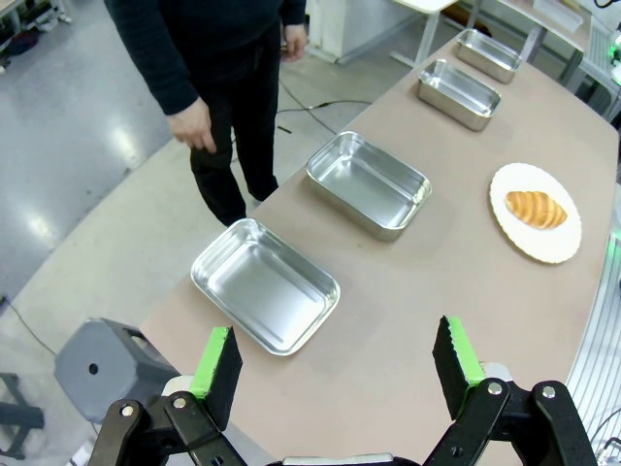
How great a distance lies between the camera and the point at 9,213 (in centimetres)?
156.8

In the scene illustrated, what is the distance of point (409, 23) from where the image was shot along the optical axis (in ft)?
7.96

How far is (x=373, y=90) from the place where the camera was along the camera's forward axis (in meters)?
2.00

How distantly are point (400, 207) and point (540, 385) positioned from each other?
0.52 metres

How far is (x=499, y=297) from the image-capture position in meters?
0.51

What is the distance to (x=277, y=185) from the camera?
154.3cm

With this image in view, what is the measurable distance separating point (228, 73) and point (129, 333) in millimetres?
1009

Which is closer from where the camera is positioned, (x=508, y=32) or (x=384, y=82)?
(x=384, y=82)

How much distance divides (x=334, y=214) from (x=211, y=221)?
3.784 ft

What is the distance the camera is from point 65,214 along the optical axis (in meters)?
1.58

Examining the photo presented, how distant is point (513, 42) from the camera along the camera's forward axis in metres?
2.54

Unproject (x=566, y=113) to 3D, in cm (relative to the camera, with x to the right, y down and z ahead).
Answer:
(71.6, -35.0, 75.7)

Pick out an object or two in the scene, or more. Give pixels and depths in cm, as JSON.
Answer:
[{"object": "grey stool", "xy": [112, 364], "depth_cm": 85.8}, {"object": "bread", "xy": [536, 208], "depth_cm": 55.7}]

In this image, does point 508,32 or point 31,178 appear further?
point 508,32

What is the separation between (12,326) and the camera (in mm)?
1283

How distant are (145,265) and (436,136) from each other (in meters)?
1.35

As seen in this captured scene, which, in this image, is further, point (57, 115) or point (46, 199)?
point (57, 115)

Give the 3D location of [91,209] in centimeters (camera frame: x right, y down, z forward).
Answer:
(-115.1, -15.2, 160.1)
